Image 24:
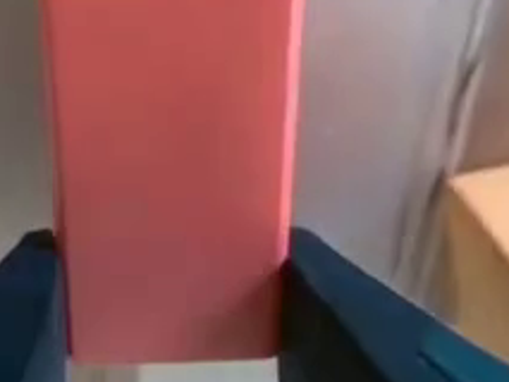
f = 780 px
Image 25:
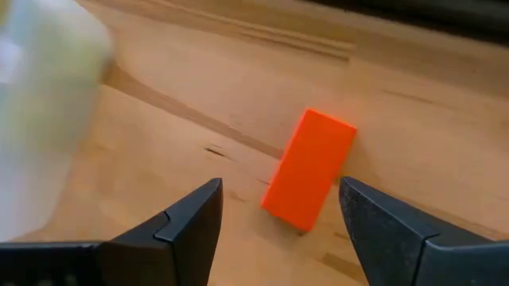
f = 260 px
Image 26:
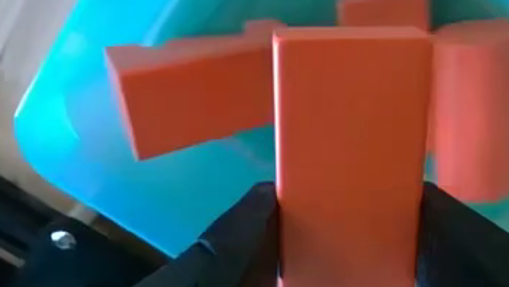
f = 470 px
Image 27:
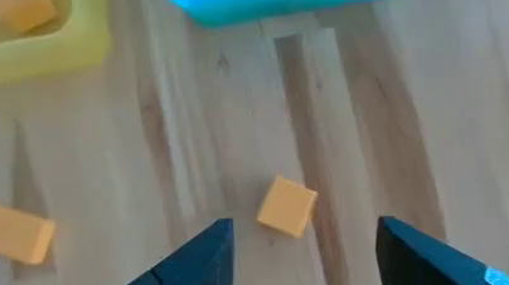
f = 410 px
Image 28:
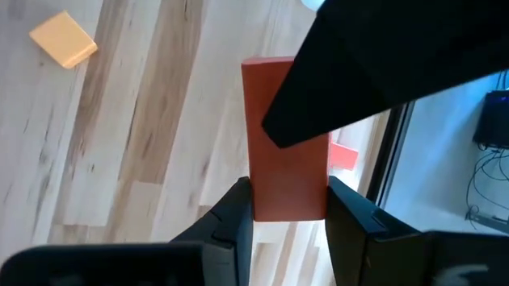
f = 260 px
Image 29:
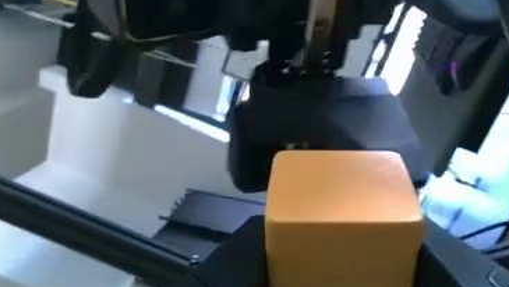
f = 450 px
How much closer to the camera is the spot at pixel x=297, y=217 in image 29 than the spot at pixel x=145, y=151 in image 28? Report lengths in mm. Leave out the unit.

183

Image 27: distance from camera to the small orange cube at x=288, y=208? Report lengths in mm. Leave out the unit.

252

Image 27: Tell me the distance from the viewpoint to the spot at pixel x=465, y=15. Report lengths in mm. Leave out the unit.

293

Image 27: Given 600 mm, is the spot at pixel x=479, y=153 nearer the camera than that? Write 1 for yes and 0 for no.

1

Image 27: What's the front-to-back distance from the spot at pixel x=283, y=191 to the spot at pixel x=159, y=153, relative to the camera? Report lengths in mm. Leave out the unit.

40

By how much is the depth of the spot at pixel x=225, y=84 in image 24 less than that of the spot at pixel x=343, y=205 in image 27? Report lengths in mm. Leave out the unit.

193

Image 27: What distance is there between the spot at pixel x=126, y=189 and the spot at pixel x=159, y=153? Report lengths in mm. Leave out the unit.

35

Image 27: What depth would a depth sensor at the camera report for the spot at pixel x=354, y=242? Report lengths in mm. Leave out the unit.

275

